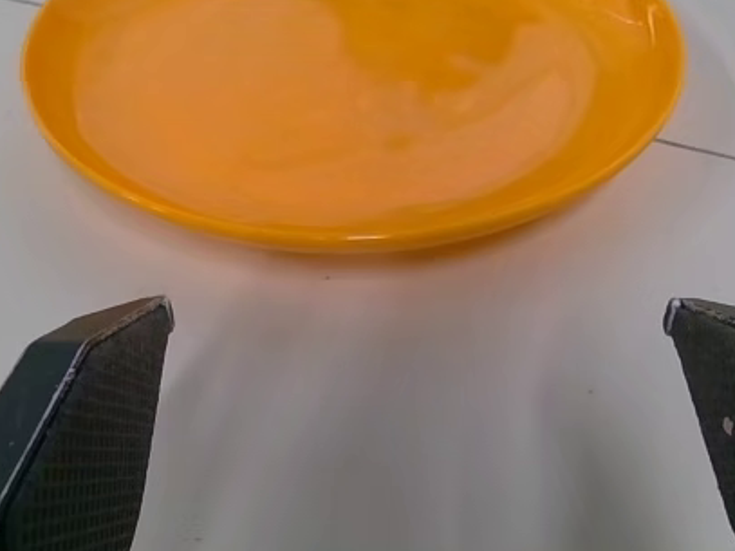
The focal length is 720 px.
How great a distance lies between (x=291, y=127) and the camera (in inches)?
8.48

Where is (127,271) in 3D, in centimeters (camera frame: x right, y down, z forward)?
(-6.1, -0.1, 17.8)

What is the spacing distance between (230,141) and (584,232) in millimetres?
103

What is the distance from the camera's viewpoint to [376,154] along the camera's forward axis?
0.207m

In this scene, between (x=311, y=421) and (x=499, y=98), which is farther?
(x=499, y=98)

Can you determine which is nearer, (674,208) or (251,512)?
(251,512)

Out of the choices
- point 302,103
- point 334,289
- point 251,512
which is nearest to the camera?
point 251,512

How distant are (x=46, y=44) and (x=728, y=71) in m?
0.227

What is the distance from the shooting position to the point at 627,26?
0.242 m

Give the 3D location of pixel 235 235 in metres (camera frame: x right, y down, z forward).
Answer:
(-0.029, -0.009, 0.157)

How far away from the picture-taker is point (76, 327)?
0.269ft

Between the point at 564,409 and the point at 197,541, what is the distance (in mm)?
80

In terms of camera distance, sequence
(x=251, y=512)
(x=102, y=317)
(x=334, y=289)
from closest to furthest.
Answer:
(x=102, y=317)
(x=251, y=512)
(x=334, y=289)

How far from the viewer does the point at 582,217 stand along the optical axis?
0.198 m

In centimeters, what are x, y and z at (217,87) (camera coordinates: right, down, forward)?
(-4.9, -6.1, 22.9)

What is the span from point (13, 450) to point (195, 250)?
127 millimetres

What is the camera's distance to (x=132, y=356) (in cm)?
8.5

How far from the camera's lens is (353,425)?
0.494ft

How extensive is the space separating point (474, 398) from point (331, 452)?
0.109 ft

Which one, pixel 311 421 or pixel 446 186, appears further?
pixel 446 186

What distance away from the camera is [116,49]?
0.778 feet

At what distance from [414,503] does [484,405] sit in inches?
1.08

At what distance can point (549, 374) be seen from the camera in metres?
0.160
